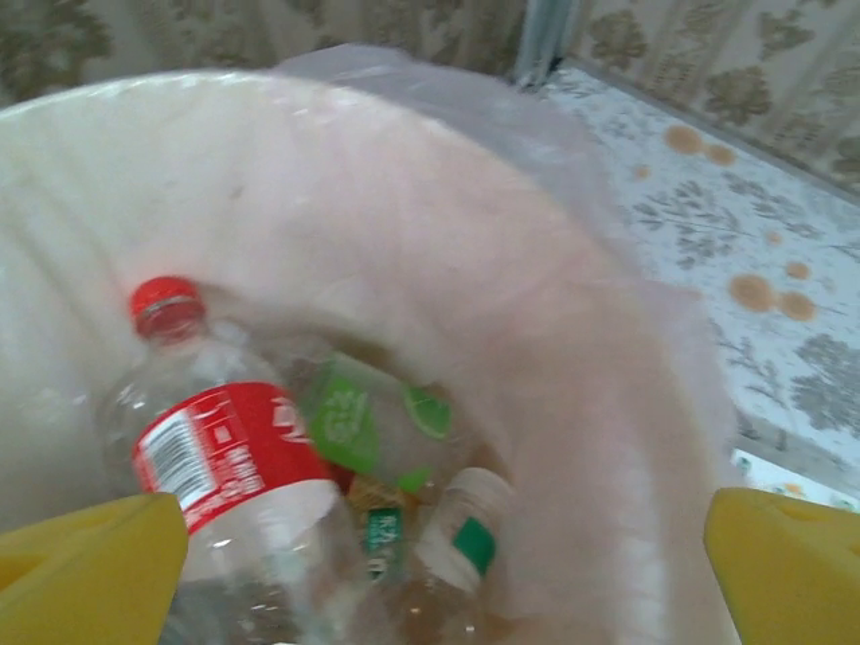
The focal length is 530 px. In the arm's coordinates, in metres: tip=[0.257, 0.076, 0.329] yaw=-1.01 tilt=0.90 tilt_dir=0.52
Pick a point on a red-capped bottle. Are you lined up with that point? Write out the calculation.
Red-capped bottle: pixel (222, 458)
Where the gripper would land if lowered straight down: (425, 551)
Error right in the picture ≈ -0.071 m
Error up in the picture ≈ 0.026 m
Picture right, in the arm's axes = (cos(yaw), sin(yaw)) = (cos(-1.01), sin(-1.01)) = (0.532, -0.847)
Picture up, in the arm's axes = (-sin(yaw), cos(yaw)) = (0.847, 0.532)
Move = error right × picture right + error up × picture up = -0.071 × (0.532, -0.847) + 0.026 × (0.847, 0.532) = (-0.016, 0.074) m
Target = tip + move = (0.257, 0.076) + (-0.016, 0.074) = (0.241, 0.150) m
Length of the move = √((-0.016)² + 0.074²) = 0.076 m
Lined up (within 0.02 m)? 0.076 ≥ 0.02, so no
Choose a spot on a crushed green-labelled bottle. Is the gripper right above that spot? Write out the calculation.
Crushed green-labelled bottle: pixel (356, 423)
Where the gripper would land if lowered straight down: (425, 551)
Error right in the picture ≈ -0.037 m
Error up in the picture ≈ 0.062 m
Picture right, in the arm's axes = (cos(yaw), sin(yaw)) = (cos(-1.01), sin(-1.01)) = (0.532, -0.847)
Picture up, in the arm's axes = (-sin(yaw), cos(yaw)) = (0.847, 0.532)
Move = error right × picture right + error up × picture up = -0.037 × (0.532, -0.847) + 0.062 × (0.847, 0.532) = (0.033, 0.064) m
Target = tip + move = (0.257, 0.076) + (0.033, 0.064) = (0.290, 0.140) m
Length of the move = √(0.033² + 0.064²) = 0.072 m
Lined up (within 0.02 m)? 0.072 ≥ 0.02, so no
